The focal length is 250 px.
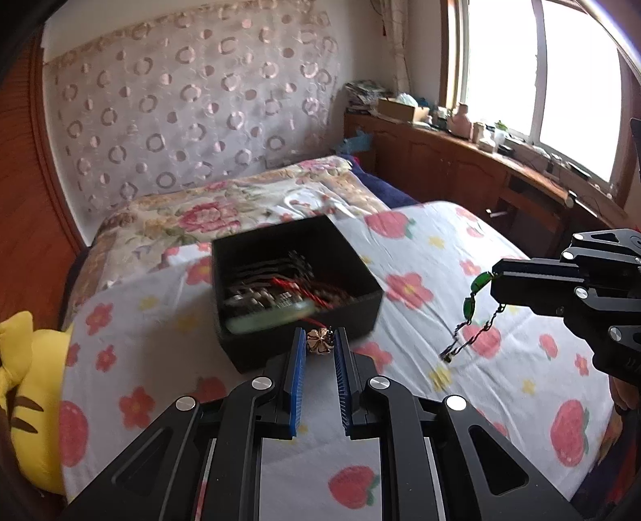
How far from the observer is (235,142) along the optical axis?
171.2 cm

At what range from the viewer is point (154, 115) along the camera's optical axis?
125.6 cm

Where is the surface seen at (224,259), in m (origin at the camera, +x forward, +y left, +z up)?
(0.249, 0.101, 0.001)

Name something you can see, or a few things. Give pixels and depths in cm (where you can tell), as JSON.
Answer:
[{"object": "yellow plush toy", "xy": [21, 387]}, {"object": "bed", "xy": [463, 362], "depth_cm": 18.8}, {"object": "black jewelry box", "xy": [294, 287], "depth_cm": 20.3}]

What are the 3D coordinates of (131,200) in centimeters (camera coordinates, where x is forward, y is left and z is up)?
(150.9, 148.1, 49.7)

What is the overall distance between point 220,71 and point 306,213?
4.682 feet

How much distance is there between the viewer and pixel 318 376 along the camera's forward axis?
18.8cm

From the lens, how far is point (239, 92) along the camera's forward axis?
1480 millimetres

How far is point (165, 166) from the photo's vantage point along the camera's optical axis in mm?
1530

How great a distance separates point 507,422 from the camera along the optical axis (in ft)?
0.440

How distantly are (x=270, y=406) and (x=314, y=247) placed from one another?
0.223 m

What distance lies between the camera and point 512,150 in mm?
1090

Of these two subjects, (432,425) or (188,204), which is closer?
(432,425)

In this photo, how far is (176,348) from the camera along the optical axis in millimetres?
201

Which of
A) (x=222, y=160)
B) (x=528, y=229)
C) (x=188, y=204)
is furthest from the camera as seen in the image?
(x=222, y=160)

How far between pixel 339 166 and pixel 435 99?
1.151 metres

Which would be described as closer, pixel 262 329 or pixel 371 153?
pixel 262 329

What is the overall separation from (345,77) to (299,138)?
71.8 centimetres
